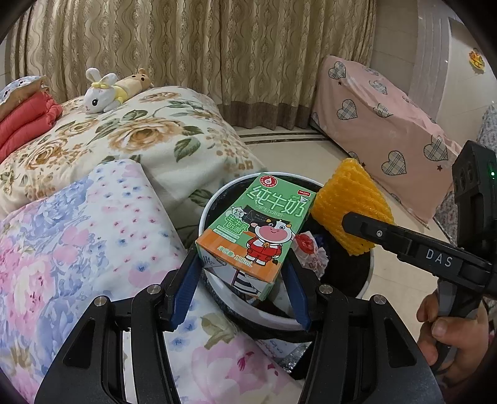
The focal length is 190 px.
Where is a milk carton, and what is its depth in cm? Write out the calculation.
Location: (253, 231)
Edges: (219, 216), (288, 250)
Apparent size = √((288 - 219)² + (250 - 216)²) = 77 px
True size ≈ 4.5 cm
Distance from the camera = focal length × true size / apparent size = 190 × 4.5 / 77 = 11.1 cm
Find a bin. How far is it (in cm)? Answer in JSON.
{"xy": [205, 218], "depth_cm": 19.6}
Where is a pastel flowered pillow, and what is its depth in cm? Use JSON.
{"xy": [78, 233], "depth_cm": 20.2}
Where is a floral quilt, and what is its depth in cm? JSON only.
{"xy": [140, 137], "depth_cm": 37.3}
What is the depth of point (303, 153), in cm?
142.2
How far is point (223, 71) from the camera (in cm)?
119.9
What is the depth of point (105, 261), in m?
0.18
